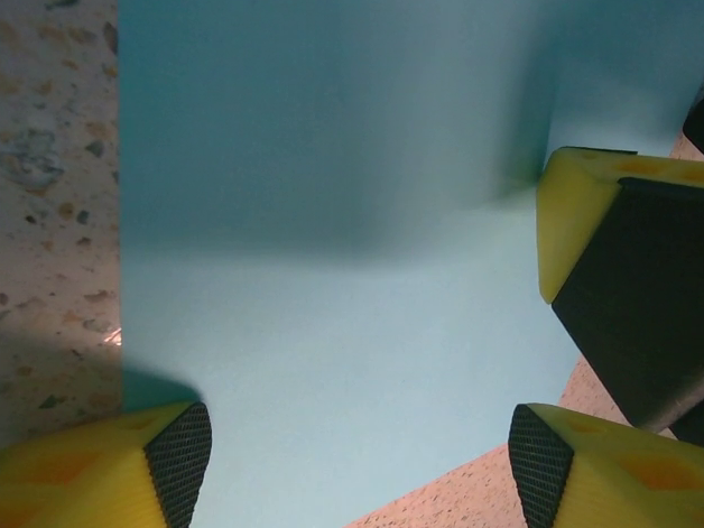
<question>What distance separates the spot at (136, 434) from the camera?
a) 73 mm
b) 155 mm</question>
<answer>a</answer>
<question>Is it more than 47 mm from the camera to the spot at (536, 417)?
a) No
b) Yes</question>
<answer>b</answer>
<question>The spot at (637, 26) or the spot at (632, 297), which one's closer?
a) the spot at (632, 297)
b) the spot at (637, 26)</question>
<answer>a</answer>
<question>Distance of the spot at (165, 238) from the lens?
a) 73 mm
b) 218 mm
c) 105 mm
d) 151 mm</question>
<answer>a</answer>
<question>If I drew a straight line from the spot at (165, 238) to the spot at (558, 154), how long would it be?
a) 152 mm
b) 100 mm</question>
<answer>b</answer>
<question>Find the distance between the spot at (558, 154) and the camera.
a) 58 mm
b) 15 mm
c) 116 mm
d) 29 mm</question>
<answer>c</answer>
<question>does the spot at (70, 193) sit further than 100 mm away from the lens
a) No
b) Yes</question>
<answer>a</answer>
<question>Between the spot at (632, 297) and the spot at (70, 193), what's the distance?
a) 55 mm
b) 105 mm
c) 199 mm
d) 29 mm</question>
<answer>b</answer>
